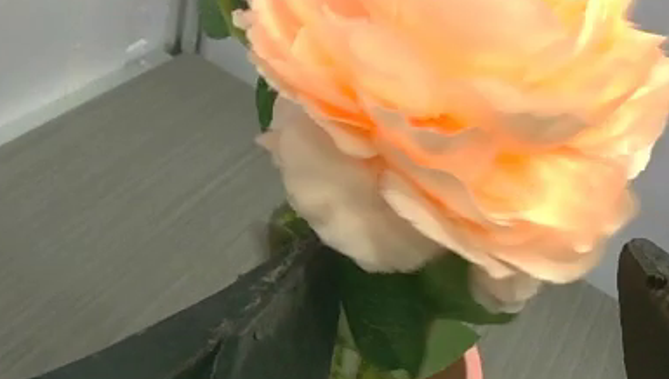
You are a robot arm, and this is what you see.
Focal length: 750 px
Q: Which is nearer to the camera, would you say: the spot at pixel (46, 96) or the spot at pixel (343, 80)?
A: spot at pixel (343, 80)
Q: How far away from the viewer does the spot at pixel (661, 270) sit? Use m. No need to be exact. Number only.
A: 0.11
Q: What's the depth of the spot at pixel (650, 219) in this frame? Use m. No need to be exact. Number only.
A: 0.66
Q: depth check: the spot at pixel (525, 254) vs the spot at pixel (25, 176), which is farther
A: spot at pixel (25, 176)
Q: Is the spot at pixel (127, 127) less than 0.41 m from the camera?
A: No.
